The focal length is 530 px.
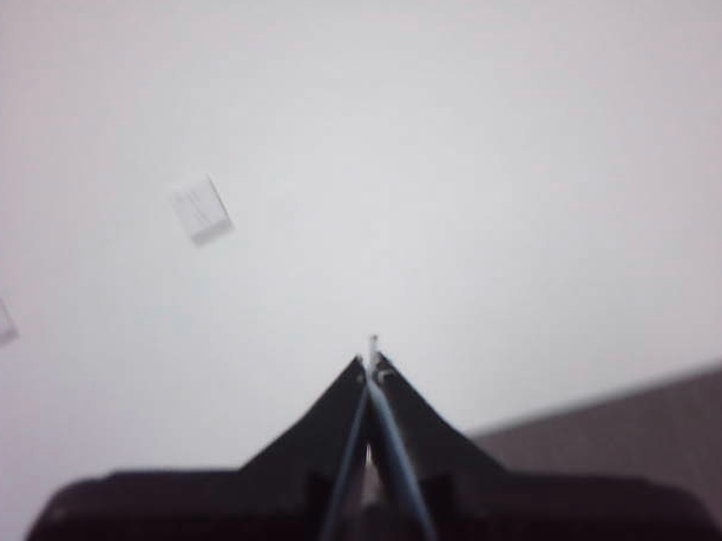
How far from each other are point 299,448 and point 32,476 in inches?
51.31

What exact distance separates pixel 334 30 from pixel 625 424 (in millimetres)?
672

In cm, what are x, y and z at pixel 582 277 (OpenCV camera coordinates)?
(31.8, 1.0, 76.1)

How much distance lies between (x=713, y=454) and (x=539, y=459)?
20.4cm

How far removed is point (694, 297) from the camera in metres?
0.725

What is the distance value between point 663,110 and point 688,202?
126 millimetres

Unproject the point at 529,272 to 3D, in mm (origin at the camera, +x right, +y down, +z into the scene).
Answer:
(248, 3, 781)

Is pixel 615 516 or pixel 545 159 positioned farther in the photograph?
pixel 545 159

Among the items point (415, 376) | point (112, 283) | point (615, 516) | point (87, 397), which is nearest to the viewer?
point (615, 516)

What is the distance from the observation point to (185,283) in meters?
0.936

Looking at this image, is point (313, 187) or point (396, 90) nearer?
point (396, 90)

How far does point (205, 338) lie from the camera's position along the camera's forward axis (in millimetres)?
960

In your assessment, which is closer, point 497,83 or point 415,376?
point 497,83

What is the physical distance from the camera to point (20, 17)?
88.4cm

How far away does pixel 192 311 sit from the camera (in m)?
0.949

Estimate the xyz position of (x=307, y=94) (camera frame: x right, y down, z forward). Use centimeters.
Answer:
(-8.0, -26.4, 79.7)

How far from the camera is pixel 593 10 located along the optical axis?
2.230 feet

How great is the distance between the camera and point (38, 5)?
2.853 ft

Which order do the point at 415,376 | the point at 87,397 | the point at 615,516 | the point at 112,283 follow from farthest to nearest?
the point at 87,397 > the point at 112,283 > the point at 415,376 > the point at 615,516

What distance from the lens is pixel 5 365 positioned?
107.3 centimetres

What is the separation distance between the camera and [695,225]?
70.6 centimetres

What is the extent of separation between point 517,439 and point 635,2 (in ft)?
2.001

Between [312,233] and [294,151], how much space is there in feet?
0.434
